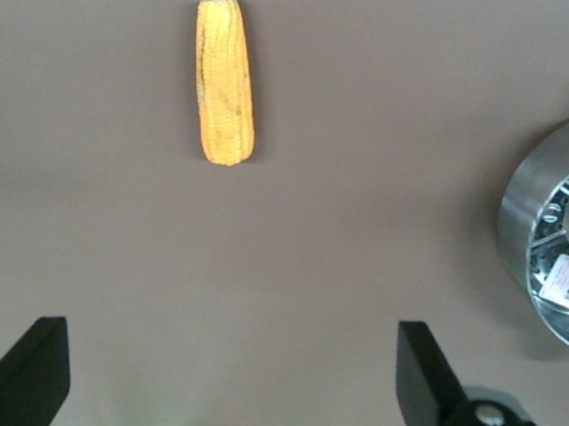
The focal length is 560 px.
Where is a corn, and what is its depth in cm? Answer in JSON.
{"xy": [224, 85], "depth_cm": 49.6}
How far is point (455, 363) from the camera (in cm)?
62.6
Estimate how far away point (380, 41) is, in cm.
53.3
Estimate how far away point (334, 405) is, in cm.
64.6
